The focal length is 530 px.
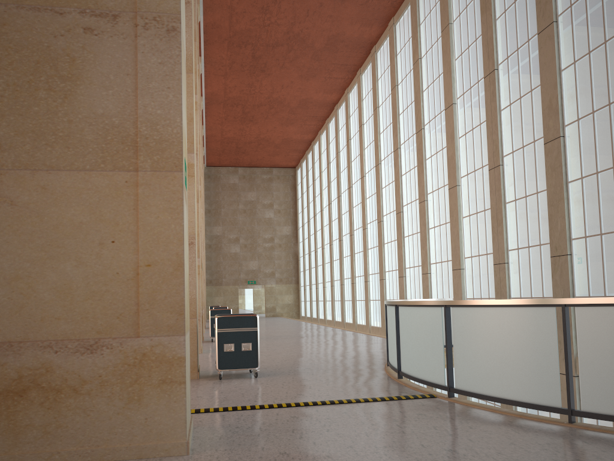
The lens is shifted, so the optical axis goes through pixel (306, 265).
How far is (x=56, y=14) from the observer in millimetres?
6630

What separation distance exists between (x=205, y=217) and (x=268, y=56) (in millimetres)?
29118

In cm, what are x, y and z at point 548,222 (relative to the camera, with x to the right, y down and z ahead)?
(752, -134, 1652)

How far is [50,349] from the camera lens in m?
6.32

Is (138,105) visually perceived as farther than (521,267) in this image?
No

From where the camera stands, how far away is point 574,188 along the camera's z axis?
50.2 ft

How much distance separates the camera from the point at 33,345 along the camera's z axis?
629cm

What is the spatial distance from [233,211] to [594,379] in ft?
182

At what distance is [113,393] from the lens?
6.41m

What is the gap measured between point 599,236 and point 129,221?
12765 millimetres

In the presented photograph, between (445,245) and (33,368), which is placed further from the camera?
(445,245)

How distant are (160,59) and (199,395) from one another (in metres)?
6.50

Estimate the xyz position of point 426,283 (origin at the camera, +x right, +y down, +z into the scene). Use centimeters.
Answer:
(574, 85, 2546)

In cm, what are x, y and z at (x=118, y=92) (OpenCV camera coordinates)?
(-238, -218, 670)

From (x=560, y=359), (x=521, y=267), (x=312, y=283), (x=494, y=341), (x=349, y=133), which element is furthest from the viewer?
(x=312, y=283)

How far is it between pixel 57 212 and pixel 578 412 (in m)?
7.37

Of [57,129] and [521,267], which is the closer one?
[57,129]

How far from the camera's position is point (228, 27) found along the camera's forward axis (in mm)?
30052

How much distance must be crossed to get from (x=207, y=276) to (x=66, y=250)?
5399 centimetres

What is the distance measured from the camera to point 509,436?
6.94 metres

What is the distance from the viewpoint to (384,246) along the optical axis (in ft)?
104

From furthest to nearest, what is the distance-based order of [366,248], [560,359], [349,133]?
[349,133] > [366,248] > [560,359]

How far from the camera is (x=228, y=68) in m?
35.3
